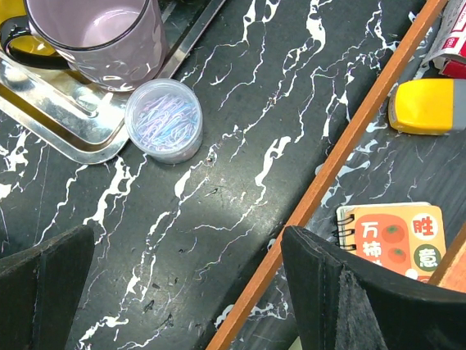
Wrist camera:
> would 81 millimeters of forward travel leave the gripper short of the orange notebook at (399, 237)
nope
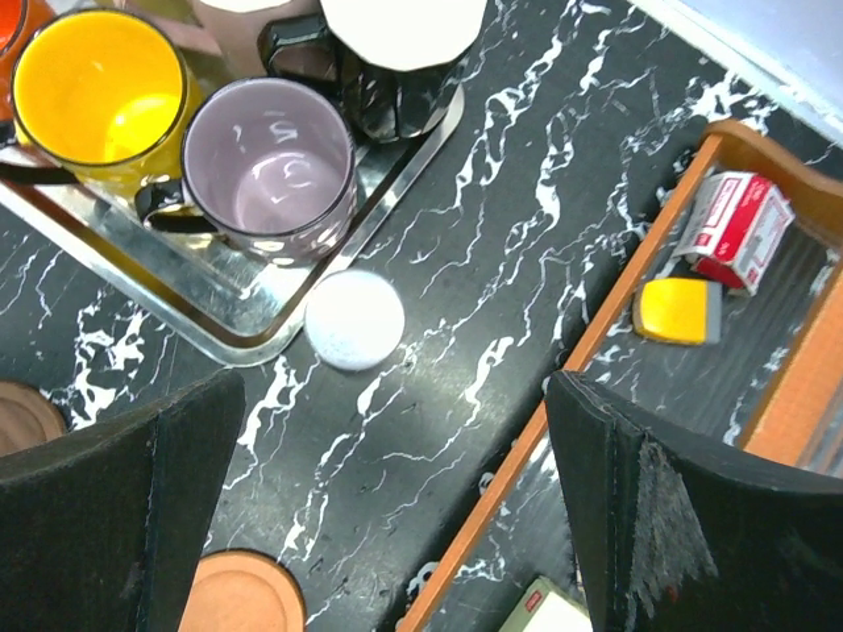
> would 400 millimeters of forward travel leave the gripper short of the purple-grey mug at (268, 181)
nope
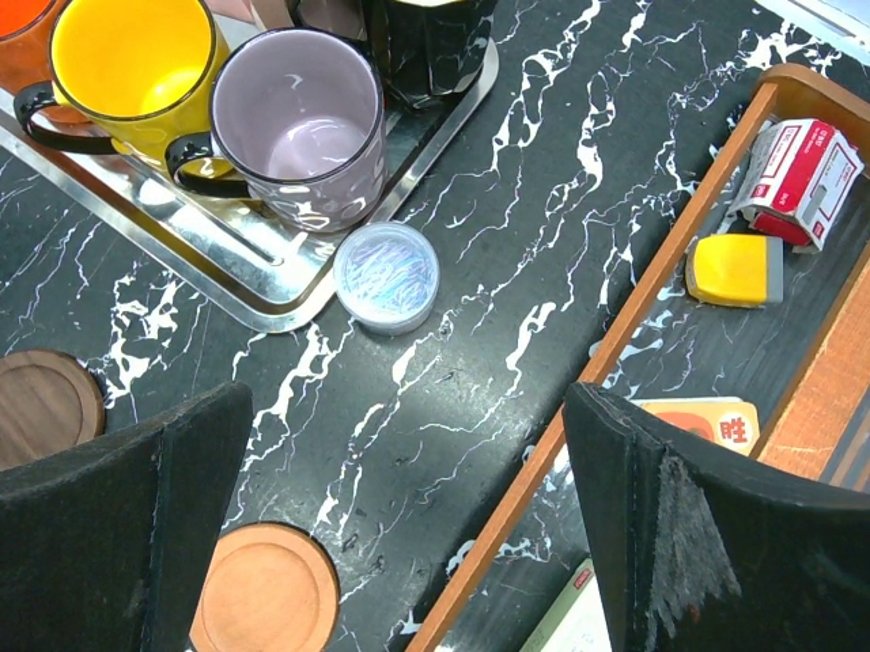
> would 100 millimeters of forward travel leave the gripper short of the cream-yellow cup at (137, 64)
yep
